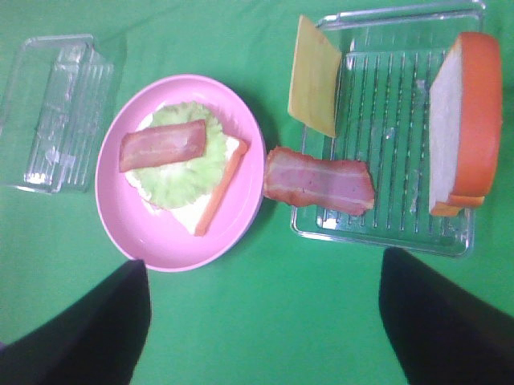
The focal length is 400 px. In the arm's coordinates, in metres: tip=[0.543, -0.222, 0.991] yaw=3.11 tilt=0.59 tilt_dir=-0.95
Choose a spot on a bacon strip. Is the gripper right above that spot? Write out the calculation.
Bacon strip: pixel (299, 180)
Spot straight below the gripper: (363, 249)
Error right in the image ≈ -0.045 m
Error up in the image ≈ 0.058 m
Image right, in the arm's axes = (cos(yaw), sin(yaw)) = (cos(3.11), sin(3.11)) = (-1.000, 0.032)
Image up, in the arm's axes = (-sin(yaw), cos(yaw)) = (-0.032, -1.000)
Move = error right * image right + error up * image up = -0.045 * (-1.000, 0.032) + 0.058 * (-0.032, -1.000) = (0.043, -0.059) m
Goal = tip + move = (0.543, -0.222) + (0.043, -0.059) = (0.586, -0.281) m
Length of the move = sqrt(0.043^2 + (-0.059)^2) = 0.073 m
Lined up (within 0.02 m)? 0.073 >= 0.02, so no
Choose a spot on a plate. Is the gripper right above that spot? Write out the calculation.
Plate: pixel (148, 236)
Spot straight below the gripper: (363, 249)
Error right in the image ≈ -0.225 m
Error up in the image ≈ 0.006 m
Image right, in the arm's axes = (cos(yaw), sin(yaw)) = (cos(3.11), sin(3.11)) = (-1.000, 0.032)
Image up, in the arm's axes = (-sin(yaw), cos(yaw)) = (-0.032, -1.000)
Move = error right * image right + error up * image up = -0.225 * (-1.000, 0.032) + 0.006 * (-0.032, -1.000) = (0.225, -0.013) m
Goal = tip + move = (0.543, -0.222) + (0.225, -0.013) = (0.768, -0.235) m
Length of the move = sqrt(0.225^2 + (-0.013)^2) = 0.225 m
Lined up (within 0.02 m)? 0.225 >= 0.02, so no
